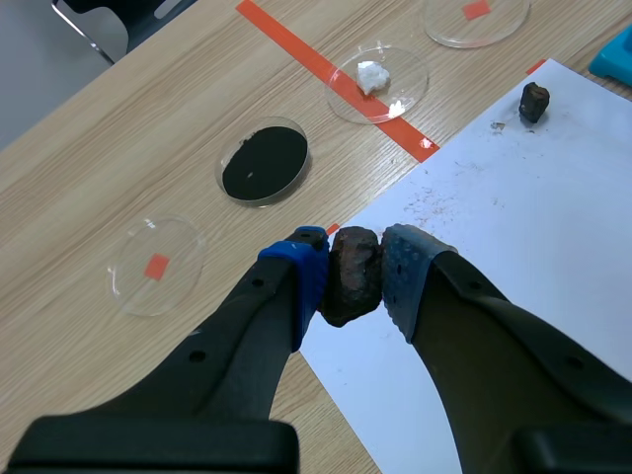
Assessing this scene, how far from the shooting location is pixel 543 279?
0.25m

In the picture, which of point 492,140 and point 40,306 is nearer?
point 492,140

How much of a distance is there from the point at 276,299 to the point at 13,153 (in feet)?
1.73

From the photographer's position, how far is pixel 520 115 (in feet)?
0.98

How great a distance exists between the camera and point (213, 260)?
0.33 metres

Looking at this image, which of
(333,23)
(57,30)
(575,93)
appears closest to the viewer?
(575,93)

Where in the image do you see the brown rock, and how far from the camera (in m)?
(351, 284), 0.143 m

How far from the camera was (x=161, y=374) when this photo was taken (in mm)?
71

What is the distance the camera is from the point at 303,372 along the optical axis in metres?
0.27

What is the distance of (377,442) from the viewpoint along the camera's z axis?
23.7 cm

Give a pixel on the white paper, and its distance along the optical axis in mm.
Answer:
[513, 197], 275 mm

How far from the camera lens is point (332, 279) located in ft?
0.48

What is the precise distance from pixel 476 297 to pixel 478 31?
34.0cm

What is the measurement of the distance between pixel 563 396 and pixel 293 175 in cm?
28.7

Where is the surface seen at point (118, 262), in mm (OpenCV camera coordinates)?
(-183, 16, 352)

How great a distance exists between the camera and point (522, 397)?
0.250 feet

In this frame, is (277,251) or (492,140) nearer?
(277,251)

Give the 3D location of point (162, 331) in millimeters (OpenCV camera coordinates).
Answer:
(-126, 70, 311)

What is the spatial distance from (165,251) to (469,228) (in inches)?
9.93
